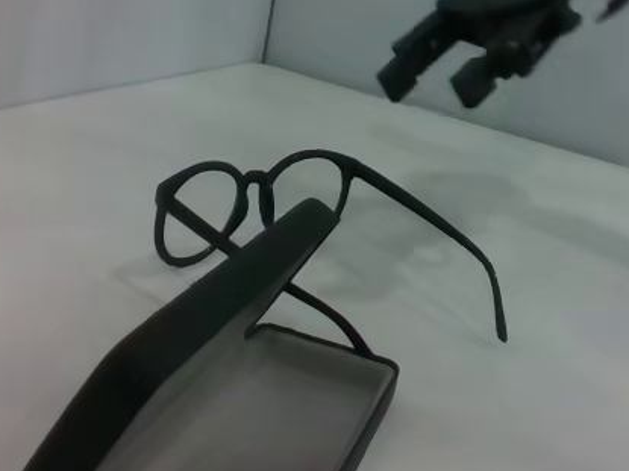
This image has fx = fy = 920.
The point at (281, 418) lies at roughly 36.8 centimeters from the camera.
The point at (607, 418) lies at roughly 41.7 centimeters from the camera.
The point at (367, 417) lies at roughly 37.6 centimeters from the camera.
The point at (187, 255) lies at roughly 49.6 centimeters from the camera.
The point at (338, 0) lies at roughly 91.8 centimeters from the camera.
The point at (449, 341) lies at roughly 45.7 centimeters from the camera.
